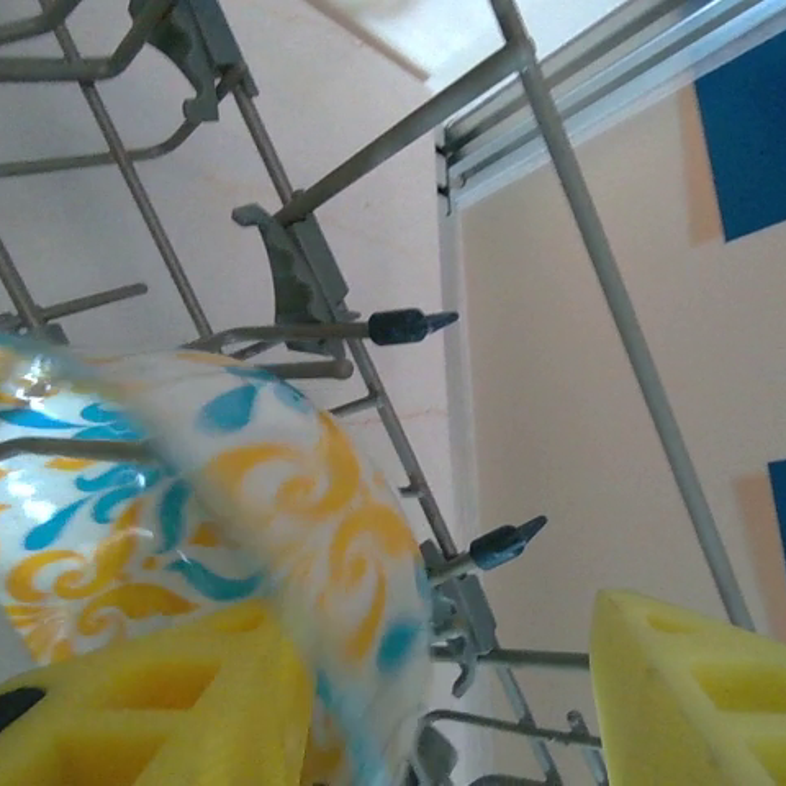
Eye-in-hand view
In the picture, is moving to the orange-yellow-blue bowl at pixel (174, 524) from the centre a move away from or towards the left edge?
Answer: Towards.
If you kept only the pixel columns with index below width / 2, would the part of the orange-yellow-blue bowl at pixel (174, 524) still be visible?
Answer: Yes.
